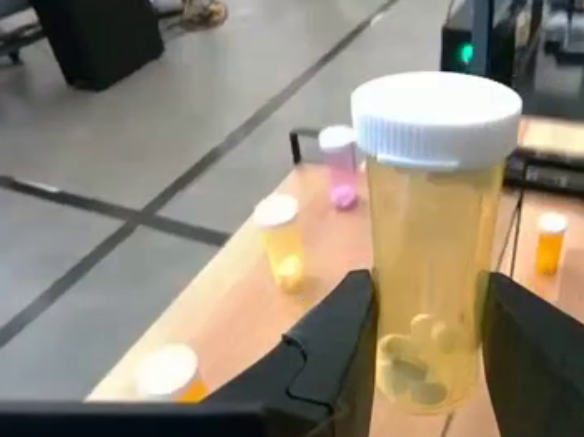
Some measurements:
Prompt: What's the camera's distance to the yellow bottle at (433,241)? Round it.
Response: ~3 in.

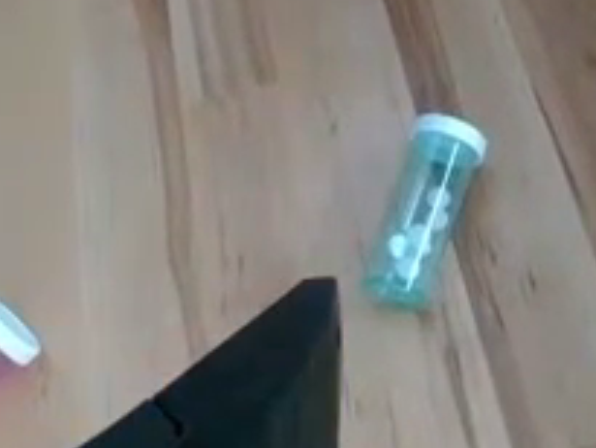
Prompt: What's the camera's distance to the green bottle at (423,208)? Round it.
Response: ~12 in.

